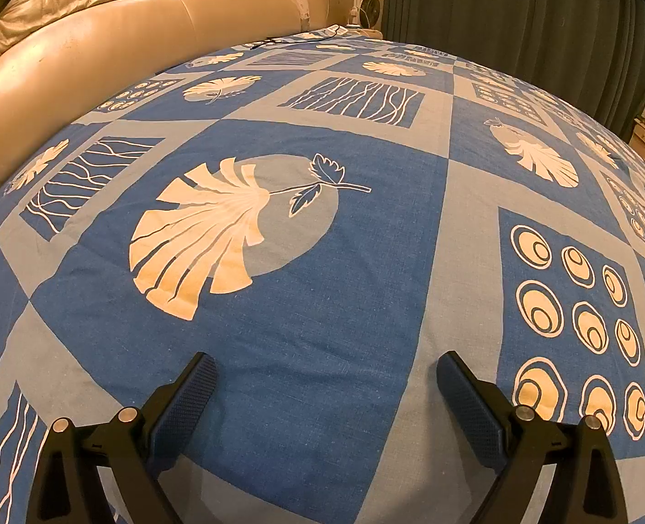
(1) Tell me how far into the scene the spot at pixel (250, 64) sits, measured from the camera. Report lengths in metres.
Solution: I'd say 0.464 m.
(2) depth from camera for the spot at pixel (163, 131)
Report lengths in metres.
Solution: Roughly 0.252 m from the viewpoint.
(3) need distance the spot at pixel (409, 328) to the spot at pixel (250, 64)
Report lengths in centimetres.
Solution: Roughly 59.5 cm.
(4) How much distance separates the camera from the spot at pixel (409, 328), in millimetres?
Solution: Looks like 112 mm.
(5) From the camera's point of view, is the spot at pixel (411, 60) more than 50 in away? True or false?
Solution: False.
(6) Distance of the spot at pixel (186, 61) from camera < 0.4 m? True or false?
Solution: False.
